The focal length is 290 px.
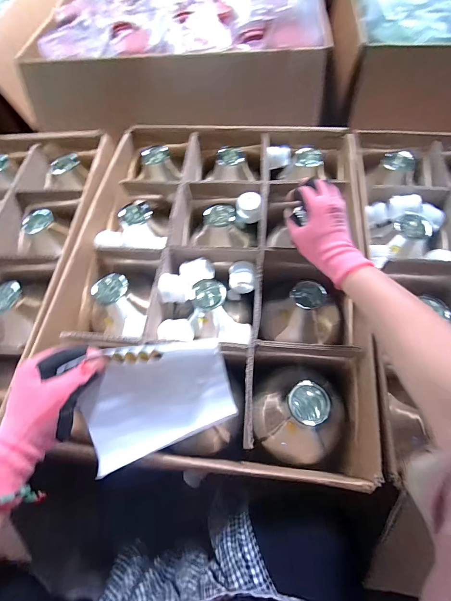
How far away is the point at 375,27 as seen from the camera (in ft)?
1.85

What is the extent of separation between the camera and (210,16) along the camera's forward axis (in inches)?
24.02

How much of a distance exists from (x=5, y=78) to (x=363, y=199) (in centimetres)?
84.5

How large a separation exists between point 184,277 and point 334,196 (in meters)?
0.24

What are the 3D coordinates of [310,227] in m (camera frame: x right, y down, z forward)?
(0.107, -0.091, 0.364)

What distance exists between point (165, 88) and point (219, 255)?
47.5 cm

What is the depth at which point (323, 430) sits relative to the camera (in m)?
0.40

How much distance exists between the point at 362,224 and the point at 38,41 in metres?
0.79

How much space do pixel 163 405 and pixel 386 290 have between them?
10.87 inches

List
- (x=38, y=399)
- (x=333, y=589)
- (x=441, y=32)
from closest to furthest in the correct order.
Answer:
(x=38, y=399)
(x=333, y=589)
(x=441, y=32)

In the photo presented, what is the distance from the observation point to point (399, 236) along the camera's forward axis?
467 mm

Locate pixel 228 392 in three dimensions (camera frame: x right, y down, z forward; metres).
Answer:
(0.004, 0.112, 0.353)

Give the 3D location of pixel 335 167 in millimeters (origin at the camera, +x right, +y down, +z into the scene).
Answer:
(220, -267, 585)

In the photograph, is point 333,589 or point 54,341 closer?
point 333,589

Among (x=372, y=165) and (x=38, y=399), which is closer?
(x=38, y=399)

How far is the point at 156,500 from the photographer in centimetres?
64.2

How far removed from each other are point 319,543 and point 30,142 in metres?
0.88

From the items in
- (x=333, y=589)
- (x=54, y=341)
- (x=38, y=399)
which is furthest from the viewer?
(x=54, y=341)

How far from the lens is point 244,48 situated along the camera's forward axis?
60.3 centimetres

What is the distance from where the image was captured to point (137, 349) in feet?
0.96

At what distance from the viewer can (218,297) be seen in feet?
1.41

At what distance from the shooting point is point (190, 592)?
1.224ft

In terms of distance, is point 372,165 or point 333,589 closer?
point 333,589
